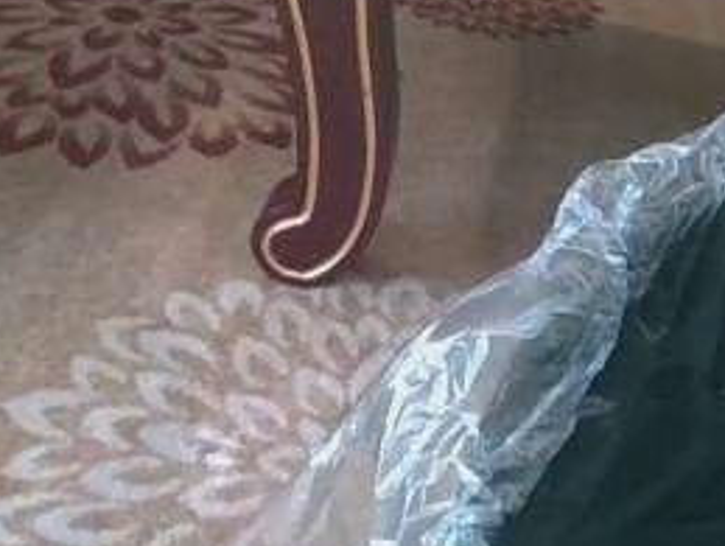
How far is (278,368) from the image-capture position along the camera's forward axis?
0.79 m

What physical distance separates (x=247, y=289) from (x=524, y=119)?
42.0 centimetres

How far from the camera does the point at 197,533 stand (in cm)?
66.1

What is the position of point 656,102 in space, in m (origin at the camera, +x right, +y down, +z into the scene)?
(0.322, -0.184, 1.221)

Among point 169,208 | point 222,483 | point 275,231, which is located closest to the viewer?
point 222,483

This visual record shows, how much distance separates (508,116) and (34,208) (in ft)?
1.61

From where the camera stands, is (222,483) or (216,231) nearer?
(222,483)

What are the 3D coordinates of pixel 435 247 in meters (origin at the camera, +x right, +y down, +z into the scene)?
(0.062, -0.020, 0.941)

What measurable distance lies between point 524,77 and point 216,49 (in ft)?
1.09

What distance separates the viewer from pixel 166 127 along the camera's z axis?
1036 mm

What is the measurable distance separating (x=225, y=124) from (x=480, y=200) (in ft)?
0.82

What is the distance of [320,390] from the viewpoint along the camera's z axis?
0.78 meters

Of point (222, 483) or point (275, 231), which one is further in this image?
point (275, 231)

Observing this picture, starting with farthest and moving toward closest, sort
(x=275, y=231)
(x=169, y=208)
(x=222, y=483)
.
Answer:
1. (x=169, y=208)
2. (x=275, y=231)
3. (x=222, y=483)

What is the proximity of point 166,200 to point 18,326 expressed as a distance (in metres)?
0.20

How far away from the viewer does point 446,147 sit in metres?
1.08

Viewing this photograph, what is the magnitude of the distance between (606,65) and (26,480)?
2.788 feet

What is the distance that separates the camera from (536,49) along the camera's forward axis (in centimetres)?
128.3

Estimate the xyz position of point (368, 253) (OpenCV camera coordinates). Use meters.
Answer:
(0.005, -0.014, 0.920)

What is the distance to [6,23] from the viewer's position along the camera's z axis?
3.788ft

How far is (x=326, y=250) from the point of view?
857 mm

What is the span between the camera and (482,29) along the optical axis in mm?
1310
